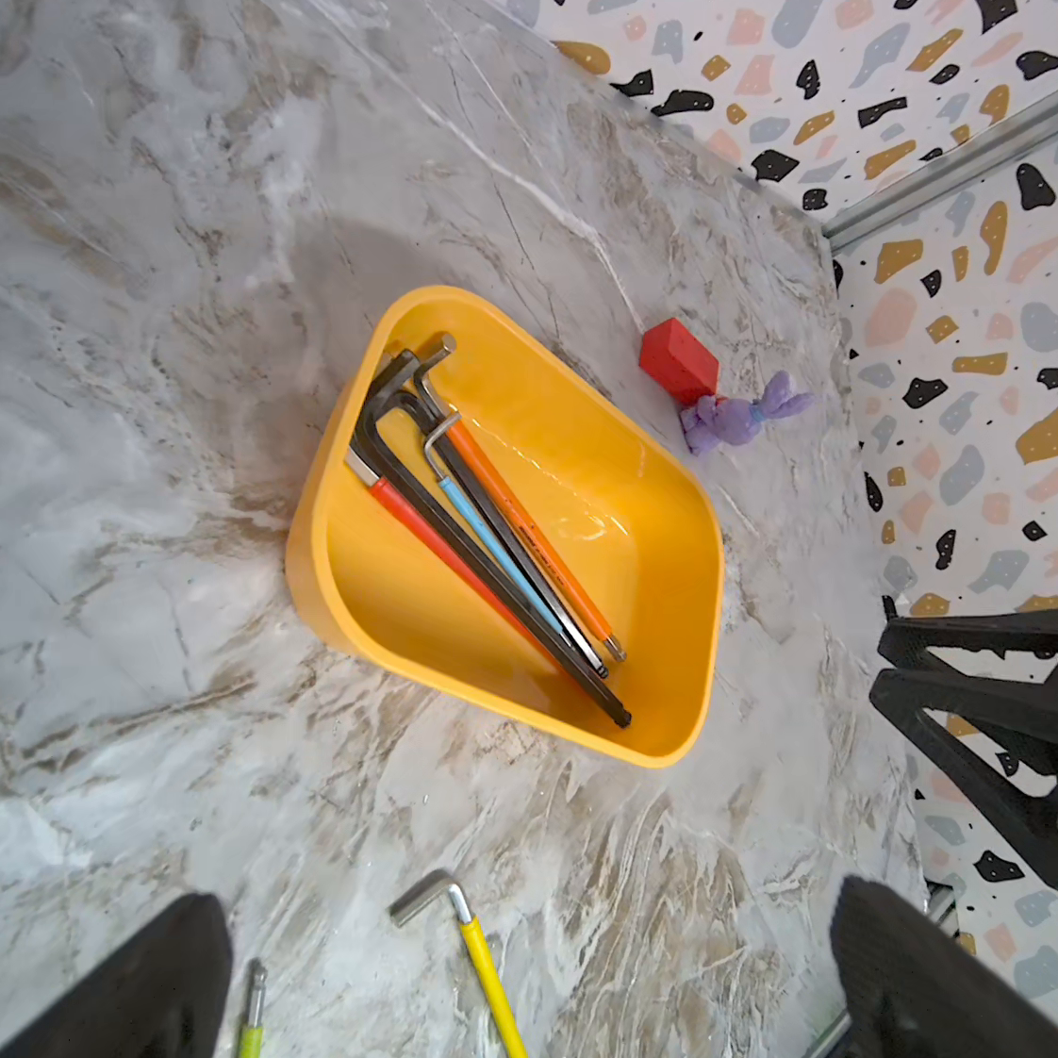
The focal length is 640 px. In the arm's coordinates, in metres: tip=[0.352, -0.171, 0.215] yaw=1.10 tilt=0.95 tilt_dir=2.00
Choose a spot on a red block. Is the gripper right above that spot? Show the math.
Red block: pixel (678, 362)
Spot straight below the gripper: (189, 794)
Offset right in the image ≈ 0.278 m
Offset up in the image ≈ 0.252 m
Image right, in the arm's axes = (cos(yaw), sin(yaw)) = (cos(1.10), sin(1.10)) = (0.454, 0.891)
Image up, in the arm's axes = (-sin(yaw), cos(yaw)) = (-0.891, 0.454)
Move = offset right × image right + offset up × image up = 0.278 × (0.454, 0.891) + 0.252 × (-0.891, 0.454) = (-0.098, 0.362) m
Target = tip + move = (0.352, -0.171) + (-0.098, 0.362) = (0.254, 0.191) m
Length of the move = √((-0.098)² + 0.362²) = 0.375 m
Lined up (within 0.02 m)? 0.375 ≥ 0.02, so no
